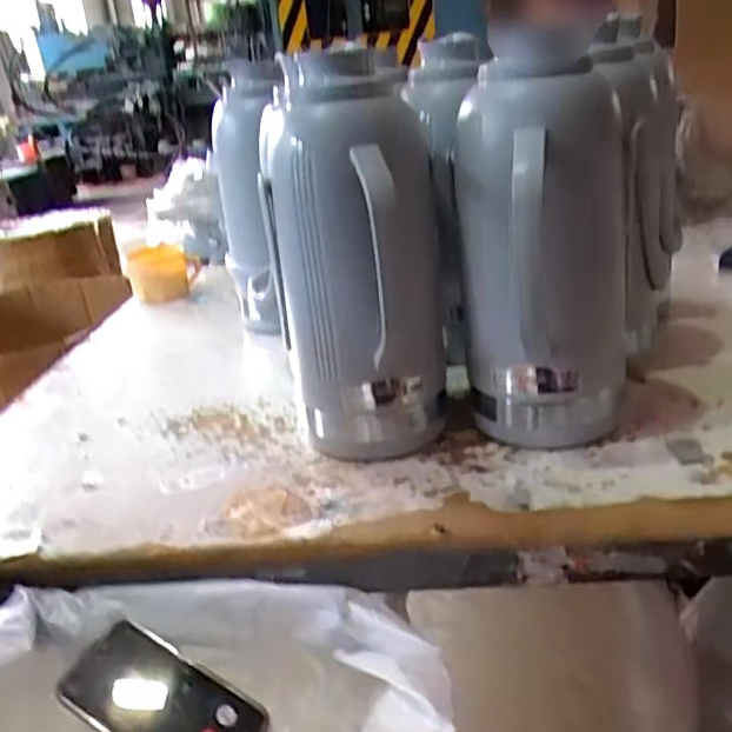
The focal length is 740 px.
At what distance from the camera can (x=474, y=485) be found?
27.31 inches

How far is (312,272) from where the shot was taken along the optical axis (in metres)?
0.702

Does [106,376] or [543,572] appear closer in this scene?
[543,572]

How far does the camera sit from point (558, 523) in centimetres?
63.2

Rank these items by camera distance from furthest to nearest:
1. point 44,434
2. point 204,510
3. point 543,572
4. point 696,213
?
point 696,213, point 44,434, point 204,510, point 543,572

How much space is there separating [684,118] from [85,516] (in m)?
1.233

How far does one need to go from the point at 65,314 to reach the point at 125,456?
1.387m

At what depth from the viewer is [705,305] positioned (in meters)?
1.084

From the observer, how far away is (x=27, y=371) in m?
1.508

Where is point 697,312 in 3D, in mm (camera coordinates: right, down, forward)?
(472, -76, 1049)

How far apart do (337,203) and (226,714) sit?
43.0cm

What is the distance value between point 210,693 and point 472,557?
23.6 cm

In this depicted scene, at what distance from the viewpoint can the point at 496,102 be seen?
648 millimetres

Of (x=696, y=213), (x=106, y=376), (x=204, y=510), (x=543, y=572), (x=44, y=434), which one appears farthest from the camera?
(x=696, y=213)

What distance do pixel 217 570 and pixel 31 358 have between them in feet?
3.424

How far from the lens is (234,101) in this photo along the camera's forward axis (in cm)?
103.7

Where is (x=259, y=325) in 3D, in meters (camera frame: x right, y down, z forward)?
(-0.164, -0.063, 1.134)

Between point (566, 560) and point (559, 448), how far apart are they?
141 millimetres

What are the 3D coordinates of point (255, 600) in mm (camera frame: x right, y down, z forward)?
(-93, 199, 624)

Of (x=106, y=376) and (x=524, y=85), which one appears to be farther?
(x=106, y=376)

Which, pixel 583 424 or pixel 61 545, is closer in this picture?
pixel 61 545

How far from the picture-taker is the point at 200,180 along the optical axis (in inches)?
62.44

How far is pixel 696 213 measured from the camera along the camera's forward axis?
1407 millimetres
